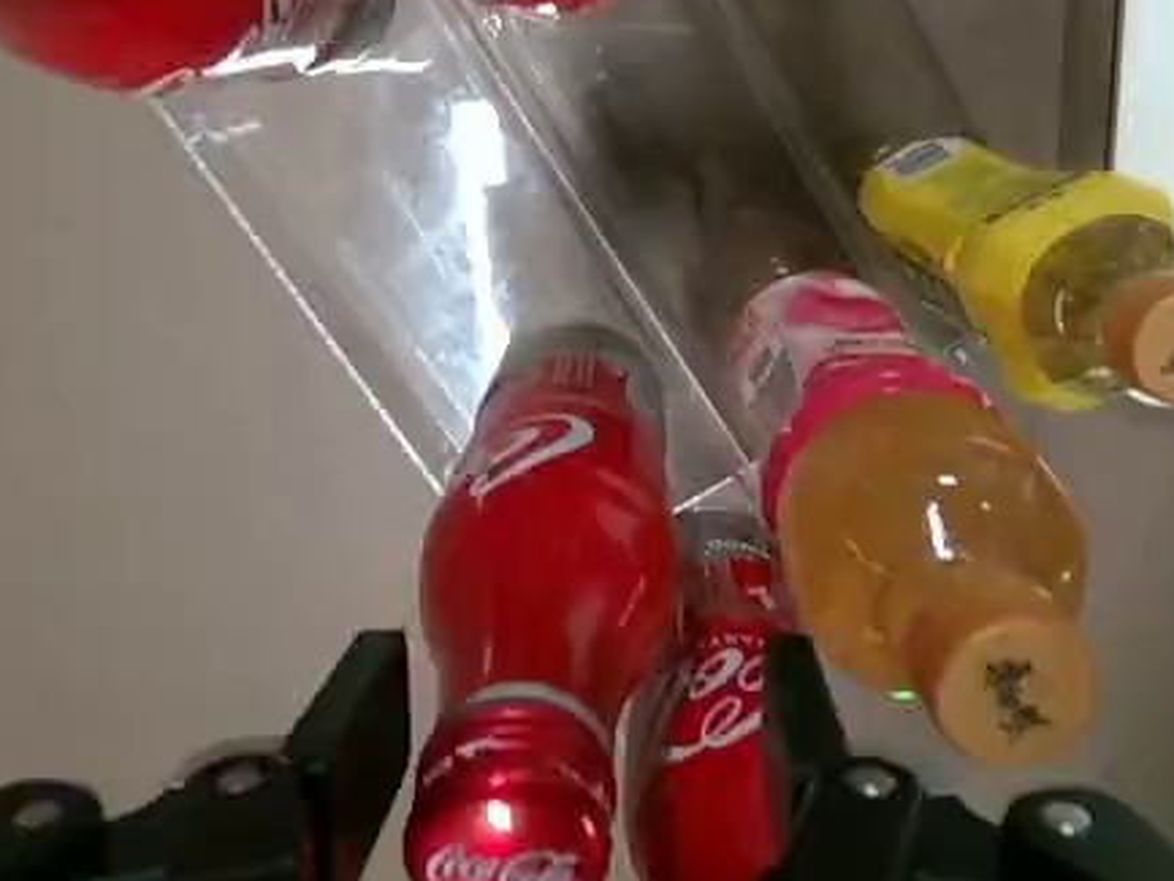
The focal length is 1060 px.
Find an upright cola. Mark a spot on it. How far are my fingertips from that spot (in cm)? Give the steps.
Where the fingertips would meet: at (588, 678), depth ≈ 15.6 cm
Upright cola: at (546, 570), depth ≈ 17.9 cm
Forward = object depth − fingertip depth = 17.9 − 15.6 = 2.3 cm
Right of the fingertips ≈ -0.8 cm
Down from the fingertips ≈ -1.1 cm
Total distance = √(forward² + right² + down²) = √(2.3² + (-0.8)² + (-1.1)²) = 2.7 cm
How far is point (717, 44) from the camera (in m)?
0.439
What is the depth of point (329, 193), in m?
0.361
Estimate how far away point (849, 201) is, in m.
0.456
